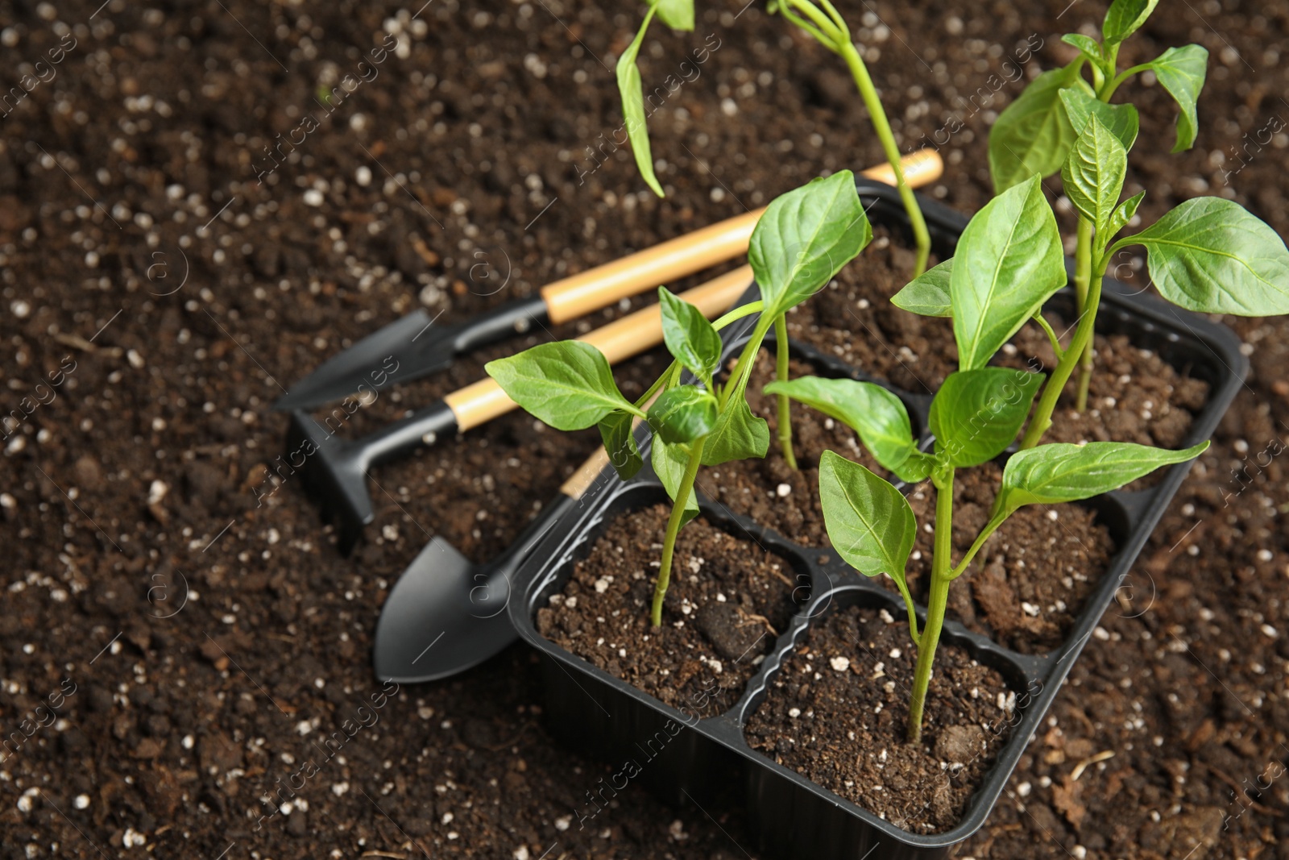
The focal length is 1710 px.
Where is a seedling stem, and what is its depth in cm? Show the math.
Pixel: (934, 600)
Edges: (914, 741), (951, 466)
Size in pixels = √((951 − 914)² + (741 − 466)²) = 277 px
Real size ≈ 6.0 cm
Depth = focal length × real size ÷ size in pixels = 1710 × 6.0 ÷ 277 = 37.0 cm
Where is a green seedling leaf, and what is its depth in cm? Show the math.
Pixel: (1080, 471)
Edges: (1003, 484), (1207, 445)
Size in pixels = √((1207 − 1003)² + (484 − 445)²) = 208 px
Real size ≈ 4.1 cm
Depth = focal length × real size ÷ size in pixels = 1710 × 4.1 ÷ 208 = 33.7 cm
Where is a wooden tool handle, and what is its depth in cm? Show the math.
Pixel: (693, 253)
Edges: (549, 307), (940, 160)
Size in pixels = √((940 − 549)² + (307 − 160)²) = 418 px
Real size ≈ 13.1 cm
Depth = focal length × real size ÷ size in pixels = 1710 × 13.1 ÷ 418 = 53.6 cm
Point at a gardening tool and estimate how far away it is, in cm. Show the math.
Pixel: (552, 303)
Edges: (274, 406), (938, 159)
Size in pixels = √((938 − 274)² + (406 − 159)²) = 708 px
Real size ≈ 22.1 cm
Depth = focal length × real size ÷ size in pixels = 1710 × 22.1 ÷ 708 = 53.4 cm
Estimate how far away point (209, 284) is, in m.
0.55
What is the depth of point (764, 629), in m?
0.42
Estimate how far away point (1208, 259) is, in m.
0.37
